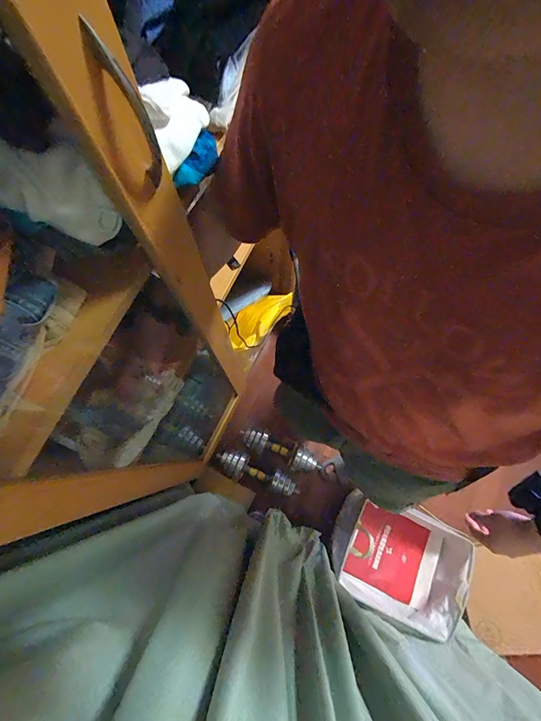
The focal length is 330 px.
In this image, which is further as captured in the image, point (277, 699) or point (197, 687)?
point (277, 699)

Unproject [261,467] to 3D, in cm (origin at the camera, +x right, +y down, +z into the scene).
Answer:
(-4.0, 46.9, 143.0)

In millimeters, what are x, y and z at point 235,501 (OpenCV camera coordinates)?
(-142, 579, 1344)

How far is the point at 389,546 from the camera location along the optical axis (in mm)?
1428

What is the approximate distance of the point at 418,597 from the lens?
1.317 metres

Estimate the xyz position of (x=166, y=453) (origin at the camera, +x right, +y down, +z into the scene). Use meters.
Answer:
(-0.436, 0.389, 1.372)

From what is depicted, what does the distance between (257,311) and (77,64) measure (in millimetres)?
899

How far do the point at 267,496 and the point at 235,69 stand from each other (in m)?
1.344

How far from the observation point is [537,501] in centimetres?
50.2

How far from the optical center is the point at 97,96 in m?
0.237

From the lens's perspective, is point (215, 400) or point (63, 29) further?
point (215, 400)

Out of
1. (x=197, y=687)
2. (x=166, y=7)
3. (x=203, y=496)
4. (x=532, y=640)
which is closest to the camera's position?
(x=197, y=687)

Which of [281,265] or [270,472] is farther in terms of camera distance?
[270,472]

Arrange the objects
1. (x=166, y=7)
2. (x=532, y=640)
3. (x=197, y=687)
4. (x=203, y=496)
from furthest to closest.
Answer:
1. (x=532, y=640)
2. (x=203, y=496)
3. (x=166, y=7)
4. (x=197, y=687)

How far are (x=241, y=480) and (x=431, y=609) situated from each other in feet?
2.862

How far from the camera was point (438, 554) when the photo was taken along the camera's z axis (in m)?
1.402

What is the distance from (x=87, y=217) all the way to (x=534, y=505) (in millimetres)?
705

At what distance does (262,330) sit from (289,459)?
0.668 metres

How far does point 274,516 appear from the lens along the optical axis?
1.206m

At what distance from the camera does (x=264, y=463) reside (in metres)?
1.432

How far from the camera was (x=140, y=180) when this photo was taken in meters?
0.313

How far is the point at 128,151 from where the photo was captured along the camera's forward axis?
11.21 inches

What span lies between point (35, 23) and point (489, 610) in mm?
1987
